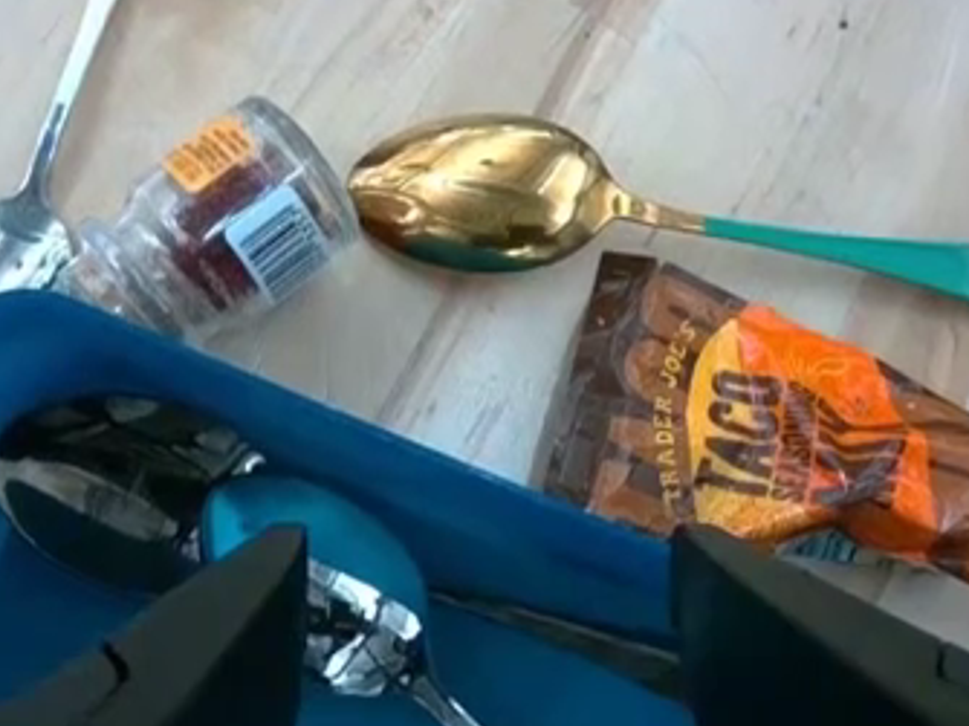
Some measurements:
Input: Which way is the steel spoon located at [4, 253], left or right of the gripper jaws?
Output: Left.
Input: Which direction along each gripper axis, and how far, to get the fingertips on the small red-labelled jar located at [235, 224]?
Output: 1.9 inches left, 0.9 inches up, 3.9 inches forward.
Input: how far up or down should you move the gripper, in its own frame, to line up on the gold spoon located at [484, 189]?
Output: 1.0 inches up.
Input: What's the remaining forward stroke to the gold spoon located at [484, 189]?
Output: 5.5 inches.
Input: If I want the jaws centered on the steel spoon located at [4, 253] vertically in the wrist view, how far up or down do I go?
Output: 0.6 inches up.
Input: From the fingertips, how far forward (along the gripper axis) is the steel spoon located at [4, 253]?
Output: 4.3 inches.
